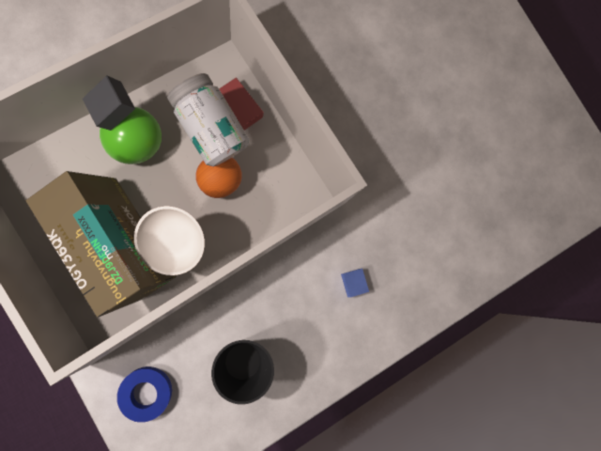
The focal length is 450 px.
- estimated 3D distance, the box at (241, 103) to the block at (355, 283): 29.4 centimeters
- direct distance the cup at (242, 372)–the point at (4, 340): 89.7 centimeters
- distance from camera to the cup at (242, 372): 59.0 centimeters
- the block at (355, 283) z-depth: 61.3 centimeters
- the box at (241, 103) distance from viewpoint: 62.0 centimeters
